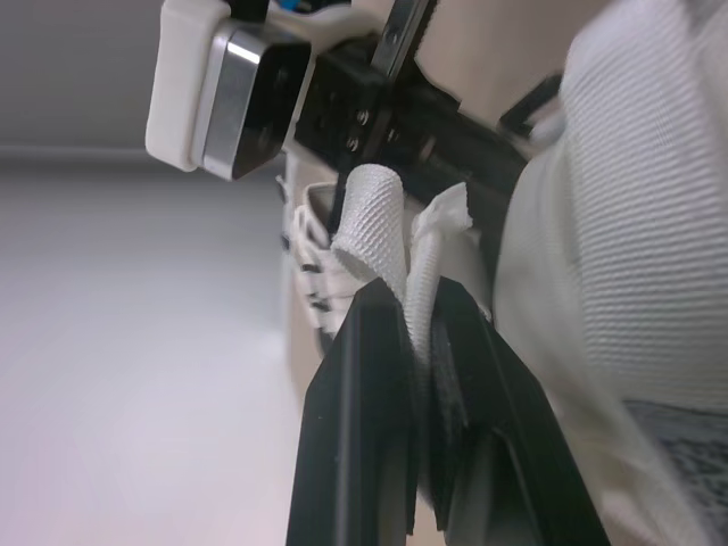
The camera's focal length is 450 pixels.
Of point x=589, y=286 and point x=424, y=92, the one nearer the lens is point x=589, y=286.
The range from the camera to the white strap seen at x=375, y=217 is 8.9 centimeters.
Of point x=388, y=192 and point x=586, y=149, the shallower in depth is point x=586, y=149.
